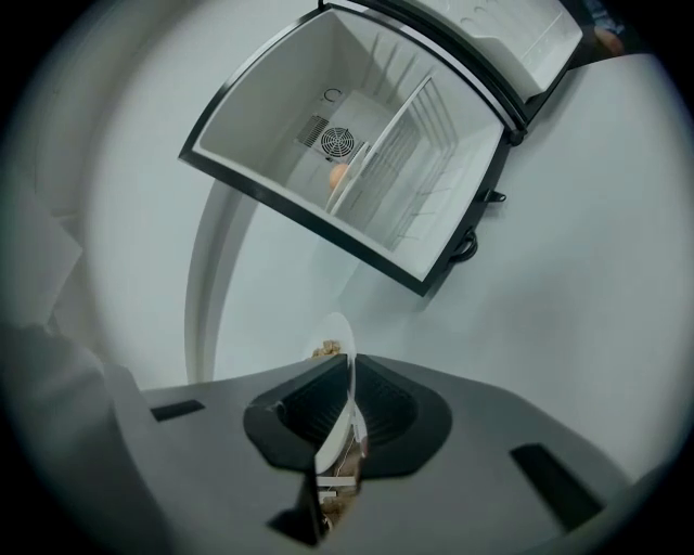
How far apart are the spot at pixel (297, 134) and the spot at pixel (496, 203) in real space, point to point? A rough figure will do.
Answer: 18 inches
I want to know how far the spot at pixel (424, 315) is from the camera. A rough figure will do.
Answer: 12 inches
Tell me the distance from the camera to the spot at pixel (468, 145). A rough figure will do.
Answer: 11 inches
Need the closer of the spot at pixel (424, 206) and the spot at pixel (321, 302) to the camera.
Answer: The spot at pixel (424, 206)
